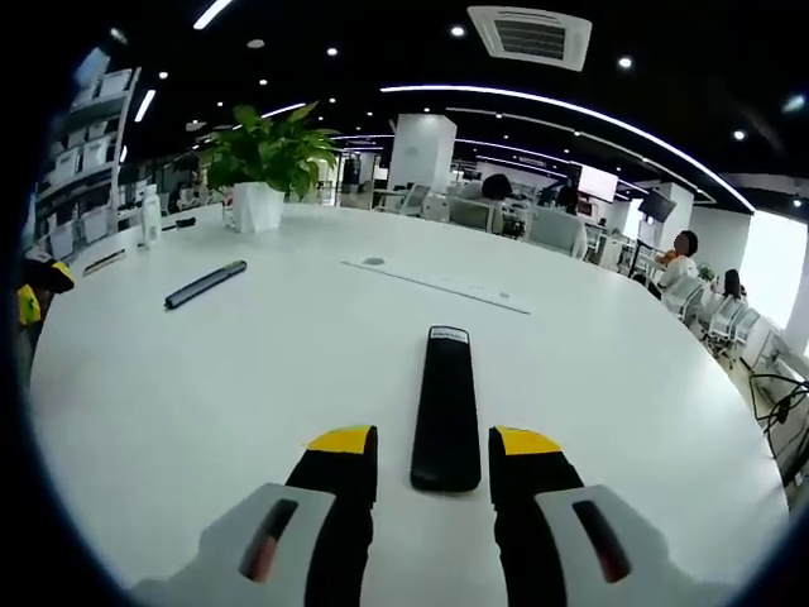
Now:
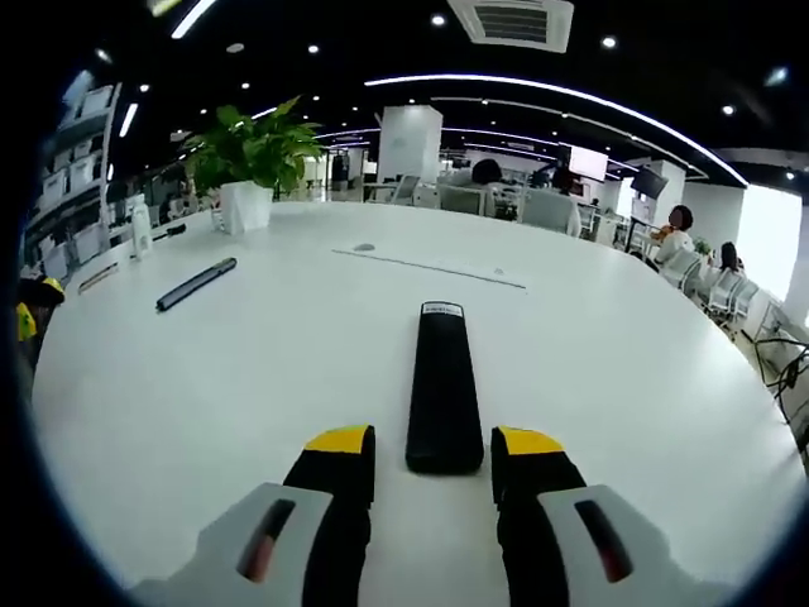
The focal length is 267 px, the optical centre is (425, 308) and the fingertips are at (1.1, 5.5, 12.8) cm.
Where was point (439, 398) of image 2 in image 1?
[443, 422]
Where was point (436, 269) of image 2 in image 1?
[444, 290]
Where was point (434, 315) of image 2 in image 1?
[441, 340]
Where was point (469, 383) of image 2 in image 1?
[471, 407]
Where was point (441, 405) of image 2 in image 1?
[445, 428]
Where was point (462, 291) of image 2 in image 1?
[468, 314]
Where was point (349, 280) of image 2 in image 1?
[357, 293]
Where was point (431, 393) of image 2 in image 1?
[436, 417]
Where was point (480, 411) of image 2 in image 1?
[479, 433]
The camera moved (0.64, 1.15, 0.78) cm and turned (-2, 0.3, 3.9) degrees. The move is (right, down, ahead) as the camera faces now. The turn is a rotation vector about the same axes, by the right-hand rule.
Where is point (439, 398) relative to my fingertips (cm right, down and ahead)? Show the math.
In image 1: (443, 422)
Lens distortion: too large to triangulate
Estimated depth ≈ 14.1 cm
Right of the camera ≈ 0.7 cm
Down from the camera ≈ 5.0 cm
Offset = (right, down, depth) − fingertips = (0.7, 5.0, 14.1) − (1.1, 5.5, 12.8) = (-0.4, -0.5, 1.3) cm
Would the fingertips close on that exact spot? maybe
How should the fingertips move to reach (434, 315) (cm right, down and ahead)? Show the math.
In image 1: (441, 340)
Lens distortion: small
With the camera's turn undone = (441, 340) rotated by (2, -0.3, -3.9) degrees = (441, 329)
Shift in y = 329 − 315 = 14 px
Pixels from centre = 329 − 308 = 21 px
Depth = (focal length × move down − pixels from centre × move ahead) ÷ shift = (267 × 1.15 − 21 × 0.78) ÷ 14 = (307.05 − 16.38) ÷ 14 = 290.67 ÷ 14 = 20.8 cm
Right of the camera = (x − centre x) × depth ÷ focal length = (434 − 425) × 20.8 ÷ 267 = 0.7 cm
Down from the camera = (y − centre y) × depth ÷ focal length = (315 − 308) × 20.8 ÷ 267 = 0.5 cm
Offset = (right, down, depth) − fingertips = (0.7, 0.5, 20.8) − (1.1, 5.5, 12.8) = (-0.4, -5.0, 8.0) cm
Would the fingertips close on that exact spot? no
